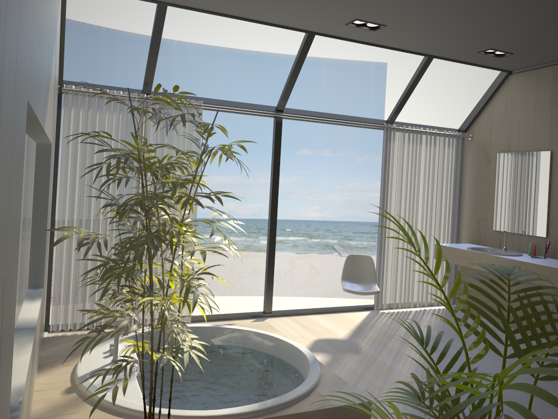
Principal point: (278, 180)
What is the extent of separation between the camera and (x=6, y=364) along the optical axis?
107cm

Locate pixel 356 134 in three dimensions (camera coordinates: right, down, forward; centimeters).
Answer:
(256, -152, 1593)

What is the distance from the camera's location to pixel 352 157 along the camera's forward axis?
52.2 feet

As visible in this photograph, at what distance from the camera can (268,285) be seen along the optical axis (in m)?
4.95

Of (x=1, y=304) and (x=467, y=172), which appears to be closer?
(x=1, y=304)

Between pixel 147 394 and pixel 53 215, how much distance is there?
1.87 m

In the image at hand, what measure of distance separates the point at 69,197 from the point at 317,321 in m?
2.64

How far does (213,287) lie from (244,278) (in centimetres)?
104

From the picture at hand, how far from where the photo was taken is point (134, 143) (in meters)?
4.25

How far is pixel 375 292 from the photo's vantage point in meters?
4.62

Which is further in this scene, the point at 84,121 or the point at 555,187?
the point at 555,187

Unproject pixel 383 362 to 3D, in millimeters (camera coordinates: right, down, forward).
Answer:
(830, 1446, 3837)

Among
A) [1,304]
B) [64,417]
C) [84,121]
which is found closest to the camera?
[1,304]

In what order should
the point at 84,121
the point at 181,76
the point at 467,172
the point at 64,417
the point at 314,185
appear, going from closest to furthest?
1. the point at 64,417
2. the point at 84,121
3. the point at 467,172
4. the point at 181,76
5. the point at 314,185

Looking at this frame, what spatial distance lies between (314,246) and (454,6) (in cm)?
1270

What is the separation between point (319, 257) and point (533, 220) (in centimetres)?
1112

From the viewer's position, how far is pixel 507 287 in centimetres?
511

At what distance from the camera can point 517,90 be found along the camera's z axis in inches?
208

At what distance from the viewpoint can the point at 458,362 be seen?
3929 mm

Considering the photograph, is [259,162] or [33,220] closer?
[33,220]

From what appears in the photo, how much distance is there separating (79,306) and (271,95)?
1214 centimetres

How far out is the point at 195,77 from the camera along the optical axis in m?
14.9

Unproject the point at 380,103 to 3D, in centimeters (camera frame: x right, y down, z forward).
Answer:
(337, -253, 1598)
